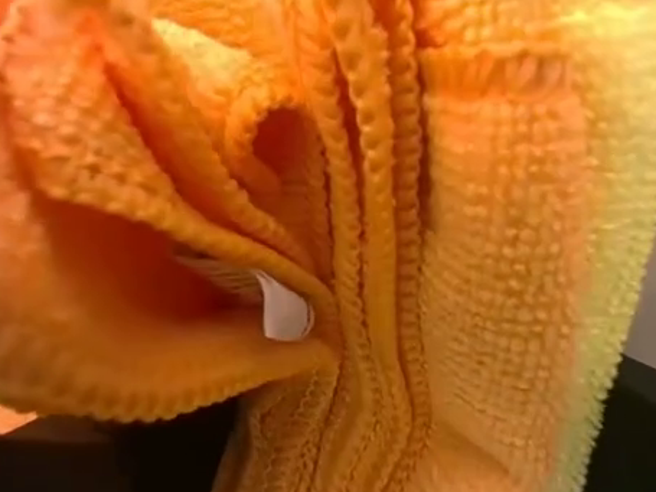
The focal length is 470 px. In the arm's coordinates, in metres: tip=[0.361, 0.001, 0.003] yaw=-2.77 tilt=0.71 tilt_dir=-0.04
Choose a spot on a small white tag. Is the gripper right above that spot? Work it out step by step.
Small white tag: at (278, 309)
Where the gripper would land: (392, 332)
Offset right in the image ≈ 0.005 m (as if seen from straight overhead; perspective puts the point's pixel left of the landing spot)
Offset up in the image ≈ 0.013 m
Image right, in the arm's axes = (cos(yaw), sin(yaw)) = (cos(-2.77), sin(-2.77)) = (-0.932, -0.363)
Image up, in the arm's axes = (-sin(yaw), cos(yaw)) = (0.363, -0.932)
Move = offset right * image right + offset up * image up = 0.005 * (-0.932, -0.363) + 0.013 * (0.363, -0.932) = (0.000, -0.014) m
Target = tip + move = (0.361, 0.001) + (0.000, -0.014) = (0.361, -0.013) m
Distance to move = sqrt(0.000^2 + (-0.014)^2) = 0.014 m
Lined up (within 0.02 m)? 0.014 < 0.02, so yes
